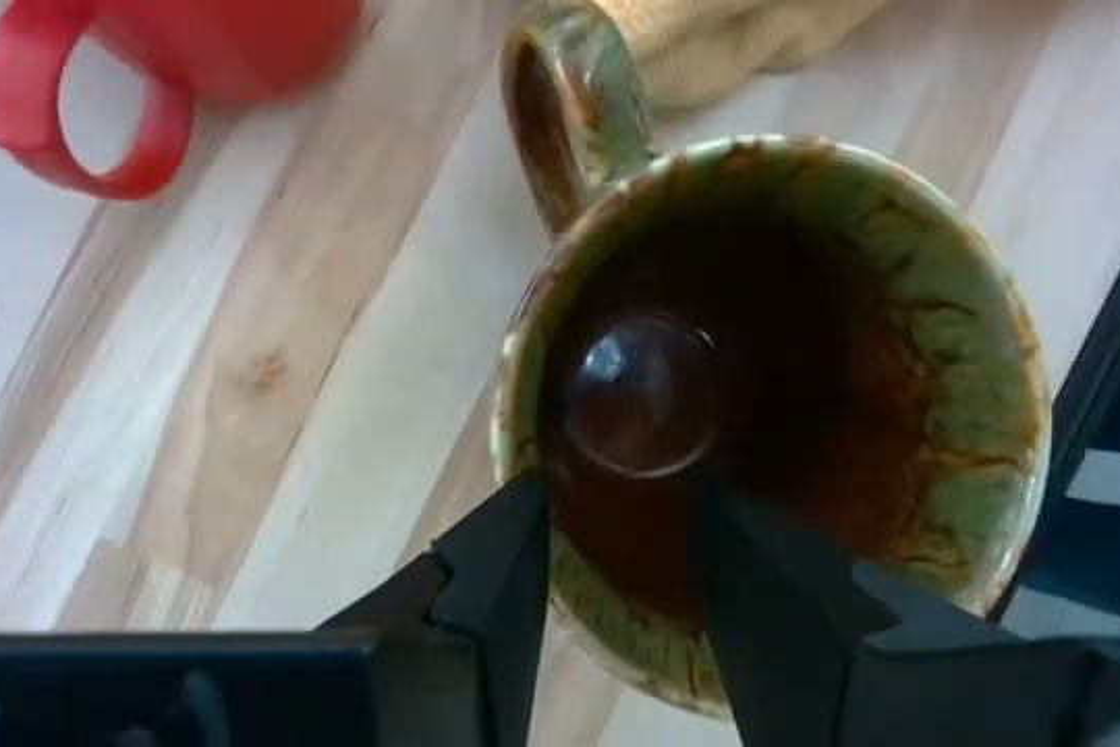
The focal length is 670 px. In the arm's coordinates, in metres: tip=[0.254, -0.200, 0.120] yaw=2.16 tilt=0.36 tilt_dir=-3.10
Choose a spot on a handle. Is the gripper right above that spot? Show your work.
Handle: at (30, 123)
Going straight down, the gripper lands at: (517, 417)
Gap right in the image ≈ -0.113 m
Gap up in the image ≈ 0.072 m
Image right, in the arm's axes = (cos(yaw), sin(yaw)) = (cos(2.16), sin(2.16)) = (-0.556, 0.831)
Image up, in the arm's axes = (-sin(yaw), cos(yaw)) = (-0.831, -0.556)
Move = gap right × image right + gap up × image up = -0.113 × (-0.556, 0.831) + 0.072 × (-0.831, -0.556) = (0.003, -0.134) m
Target = tip + move = (0.254, -0.200) + (0.003, -0.134) = (0.257, -0.334) m
Distance to move = √(0.003² + (-0.134)²) = 0.134 m
Lined up (within 0.02 m)? 0.134 ≥ 0.02, so no
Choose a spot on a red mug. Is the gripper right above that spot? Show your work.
Red mug: at (229, 50)
Going straight down, the gripper lands at: (517, 417)
Gap right in the image ≈ -0.084 m
Gap up in the image ≈ 0.107 m
Image right, in the arm's axes = (cos(yaw), sin(yaw)) = (cos(2.16), sin(2.16)) = (-0.556, 0.831)
Image up, in the arm's axes = (-sin(yaw), cos(yaw)) = (-0.831, -0.556)
Move = gap right × image right + gap up × image up = -0.084 × (-0.556, 0.831) + 0.107 × (-0.831, -0.556) = (-0.042, -0.129) m
Target = tip + move = (0.254, -0.200) + (-0.042, -0.129) = (0.212, -0.329) m
Distance to move = √((-0.042)² + (-0.129)²) = 0.136 m
Lined up (within 0.02 m)? 0.136 ≥ 0.02, so no
